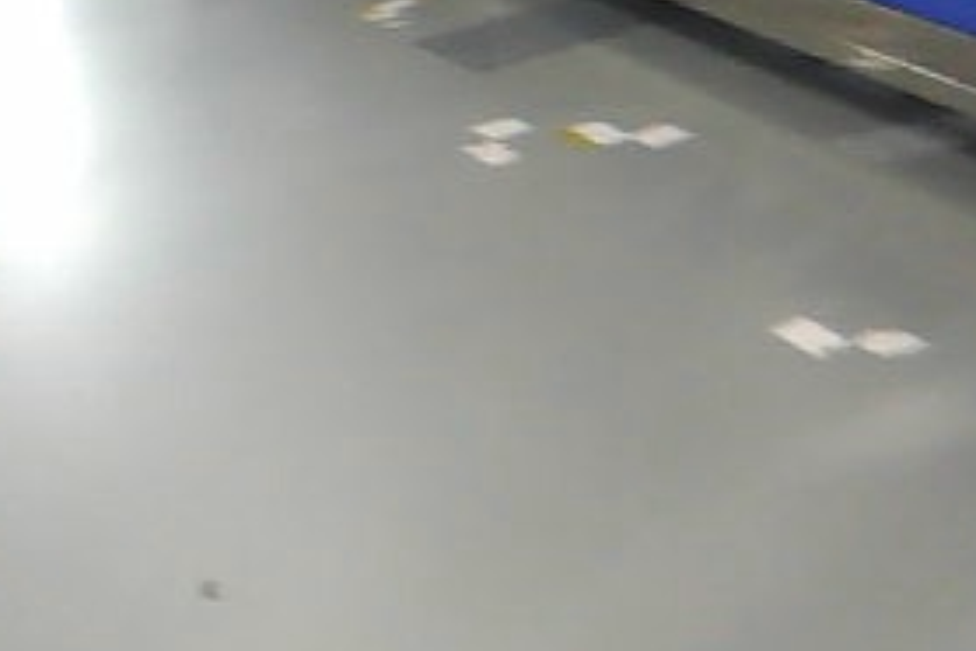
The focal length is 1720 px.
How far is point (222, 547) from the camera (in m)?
1.57
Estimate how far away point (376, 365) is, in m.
1.84
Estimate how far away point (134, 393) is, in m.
1.82
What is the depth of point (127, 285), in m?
2.01
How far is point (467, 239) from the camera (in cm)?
209.3
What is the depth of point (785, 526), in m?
1.56
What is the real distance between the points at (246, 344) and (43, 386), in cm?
21.6
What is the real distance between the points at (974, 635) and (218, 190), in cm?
119.1
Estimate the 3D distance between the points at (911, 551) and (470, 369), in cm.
54.1
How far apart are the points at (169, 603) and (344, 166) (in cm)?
86.1
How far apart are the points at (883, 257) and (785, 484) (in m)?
0.42
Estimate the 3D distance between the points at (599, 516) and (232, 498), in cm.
35.1
